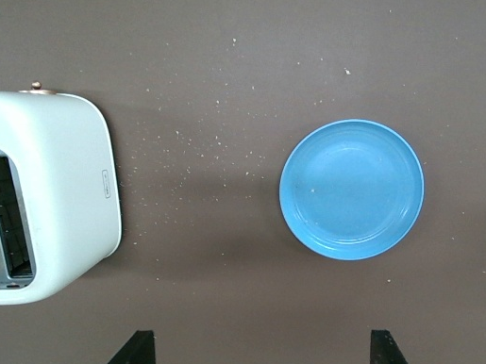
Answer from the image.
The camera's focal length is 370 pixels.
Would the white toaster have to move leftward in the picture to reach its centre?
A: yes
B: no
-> B
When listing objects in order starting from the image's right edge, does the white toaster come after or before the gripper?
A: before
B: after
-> B
